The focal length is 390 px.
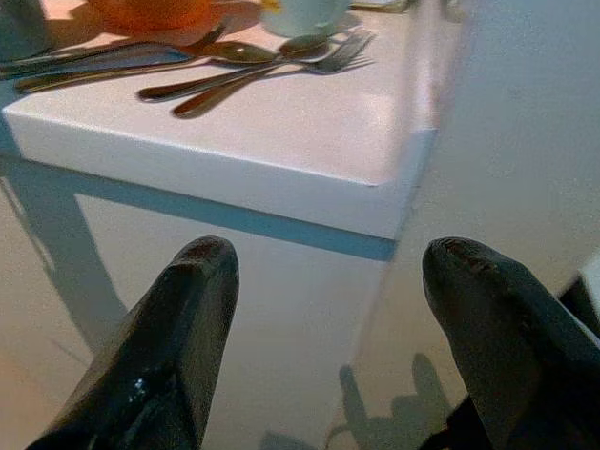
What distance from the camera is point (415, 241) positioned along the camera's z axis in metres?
0.216

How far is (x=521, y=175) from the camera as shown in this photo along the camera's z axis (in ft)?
0.564

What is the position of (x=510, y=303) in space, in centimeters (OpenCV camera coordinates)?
(3.8, 1.4, 6.9)

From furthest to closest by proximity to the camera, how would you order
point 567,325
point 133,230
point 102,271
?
point 102,271
point 133,230
point 567,325

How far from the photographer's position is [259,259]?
0.903ft

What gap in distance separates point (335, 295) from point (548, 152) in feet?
0.534

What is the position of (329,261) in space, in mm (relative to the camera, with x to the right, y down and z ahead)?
(20, 24, 257)

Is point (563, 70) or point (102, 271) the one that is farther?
point (102, 271)

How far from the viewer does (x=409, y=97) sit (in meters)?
0.223

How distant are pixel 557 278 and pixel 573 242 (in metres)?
0.027

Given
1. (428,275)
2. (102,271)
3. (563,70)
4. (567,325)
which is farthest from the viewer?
(102,271)

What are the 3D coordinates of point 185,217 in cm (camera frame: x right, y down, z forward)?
(-7.9, -0.5, 26.6)

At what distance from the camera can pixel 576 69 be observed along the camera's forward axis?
0.139 meters

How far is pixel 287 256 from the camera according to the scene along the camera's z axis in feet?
0.869

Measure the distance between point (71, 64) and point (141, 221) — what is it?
0.415ft

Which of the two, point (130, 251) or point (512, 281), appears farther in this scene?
point (130, 251)

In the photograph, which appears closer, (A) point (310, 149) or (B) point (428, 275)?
(B) point (428, 275)

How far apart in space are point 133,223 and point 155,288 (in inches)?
9.24

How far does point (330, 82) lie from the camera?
28.7cm

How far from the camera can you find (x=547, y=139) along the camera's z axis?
0.519 ft

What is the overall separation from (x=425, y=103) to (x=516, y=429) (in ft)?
0.513

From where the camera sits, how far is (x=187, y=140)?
0.216 meters

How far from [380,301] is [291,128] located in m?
0.129
